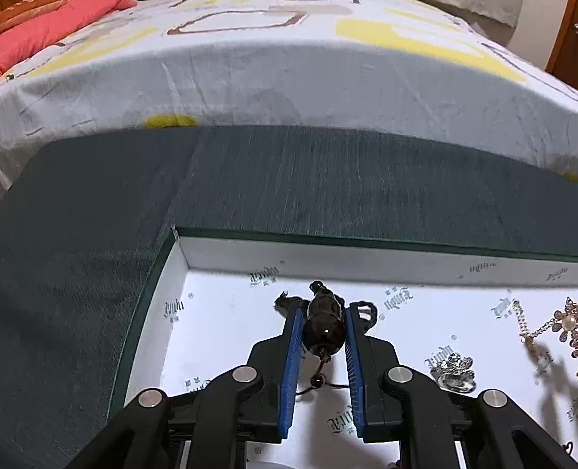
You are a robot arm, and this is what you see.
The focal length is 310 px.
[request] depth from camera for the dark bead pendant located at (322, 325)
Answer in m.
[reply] 0.109 m
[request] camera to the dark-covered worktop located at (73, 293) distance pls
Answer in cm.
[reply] 16.4 cm
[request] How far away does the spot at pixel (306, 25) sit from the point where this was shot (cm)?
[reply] 36.0 cm
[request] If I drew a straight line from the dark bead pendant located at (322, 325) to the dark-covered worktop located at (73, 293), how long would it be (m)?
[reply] 0.164 m
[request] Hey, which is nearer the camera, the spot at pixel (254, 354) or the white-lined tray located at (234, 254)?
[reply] The spot at pixel (254, 354)
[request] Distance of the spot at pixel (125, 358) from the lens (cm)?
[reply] 11.3 cm
